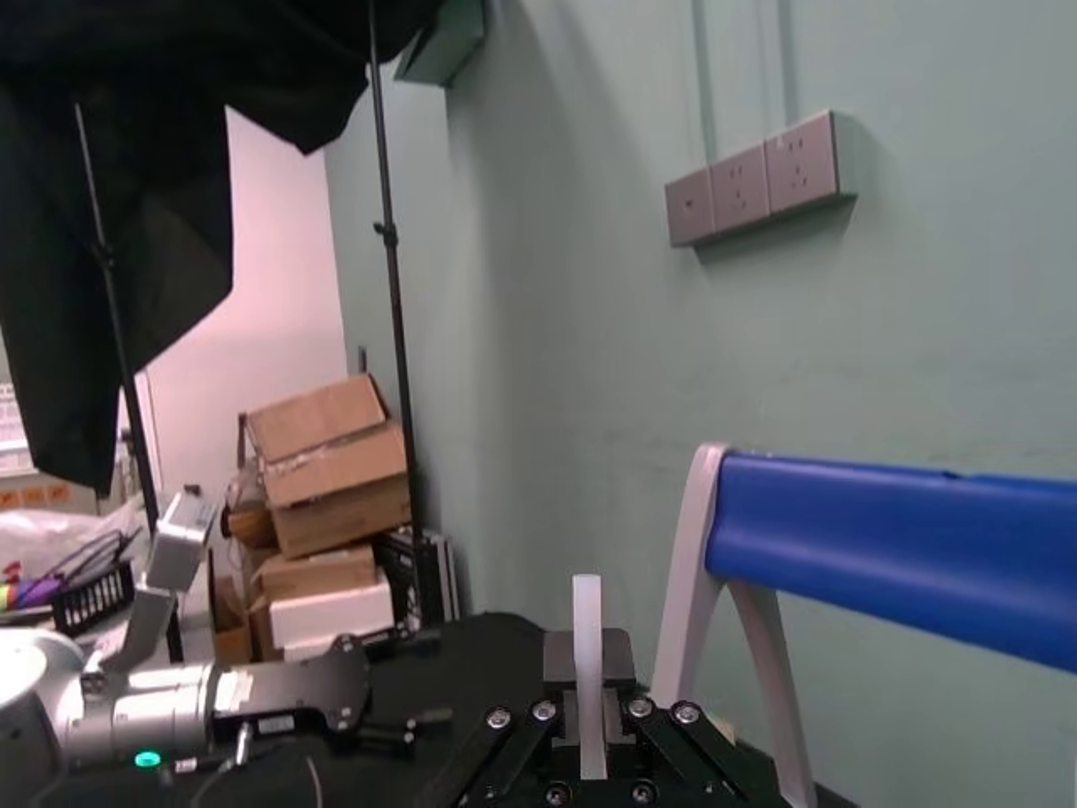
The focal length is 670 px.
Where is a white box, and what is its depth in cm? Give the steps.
Position in the image: (300, 621)
Opposite edges: (272, 628), (391, 598)
Apparent span = √((391 - 272)² + (628 - 598)²) = 123 px
Real span ≈ 29.7 cm
Distance = focal length × real span / apparent span = 670 × 29.7 / 123 = 161.8 cm
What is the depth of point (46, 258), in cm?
107.0
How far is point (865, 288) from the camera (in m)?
0.705
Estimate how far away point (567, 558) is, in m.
1.310
